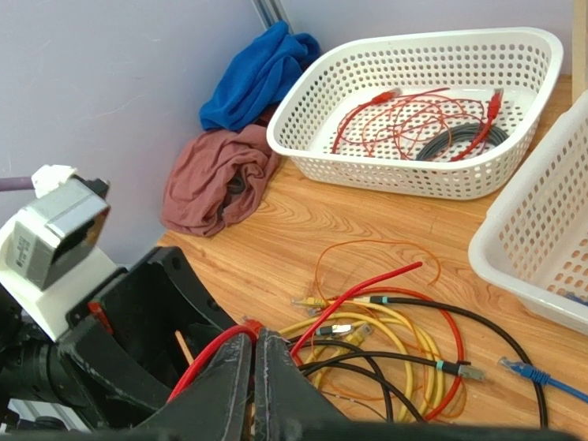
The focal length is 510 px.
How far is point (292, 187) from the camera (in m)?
0.78
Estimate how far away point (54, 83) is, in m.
0.72
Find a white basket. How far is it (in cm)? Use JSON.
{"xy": [477, 60], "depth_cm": 67.6}
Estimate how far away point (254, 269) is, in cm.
71.8
